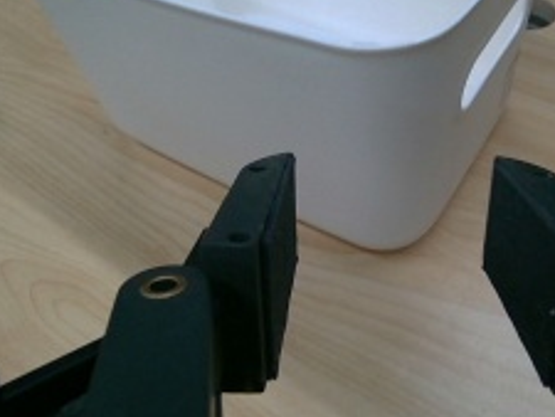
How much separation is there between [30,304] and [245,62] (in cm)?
19.9

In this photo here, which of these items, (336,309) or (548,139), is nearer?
(336,309)

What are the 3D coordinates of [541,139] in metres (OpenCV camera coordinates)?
(0.170, -0.044, 0.324)

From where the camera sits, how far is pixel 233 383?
0.082m

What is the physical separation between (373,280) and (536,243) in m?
0.214

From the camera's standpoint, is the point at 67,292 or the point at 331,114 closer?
the point at 331,114

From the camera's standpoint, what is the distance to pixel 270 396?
0.267 metres

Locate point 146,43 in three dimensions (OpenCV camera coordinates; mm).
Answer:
(-60, -78, 257)

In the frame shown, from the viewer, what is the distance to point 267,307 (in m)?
0.079

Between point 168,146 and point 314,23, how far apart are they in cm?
16.3

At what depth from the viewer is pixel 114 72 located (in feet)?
1.000

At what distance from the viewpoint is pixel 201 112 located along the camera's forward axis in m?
0.280

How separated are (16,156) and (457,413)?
1.110 ft

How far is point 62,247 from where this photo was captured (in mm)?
347

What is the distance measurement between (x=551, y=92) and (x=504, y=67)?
0.098 meters

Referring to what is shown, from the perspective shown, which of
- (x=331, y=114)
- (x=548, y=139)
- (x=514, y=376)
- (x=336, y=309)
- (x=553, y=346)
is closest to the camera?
(x=553, y=346)

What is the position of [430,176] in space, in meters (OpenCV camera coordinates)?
(0.073, -0.015, 0.248)

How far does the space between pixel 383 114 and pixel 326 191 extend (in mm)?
70

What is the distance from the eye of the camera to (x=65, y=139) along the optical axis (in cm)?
40.6

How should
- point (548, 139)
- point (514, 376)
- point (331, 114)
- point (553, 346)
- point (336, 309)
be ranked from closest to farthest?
point (553, 346)
point (331, 114)
point (514, 376)
point (336, 309)
point (548, 139)

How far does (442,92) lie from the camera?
205 mm

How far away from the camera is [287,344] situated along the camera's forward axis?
28.0 centimetres

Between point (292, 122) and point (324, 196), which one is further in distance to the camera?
point (324, 196)
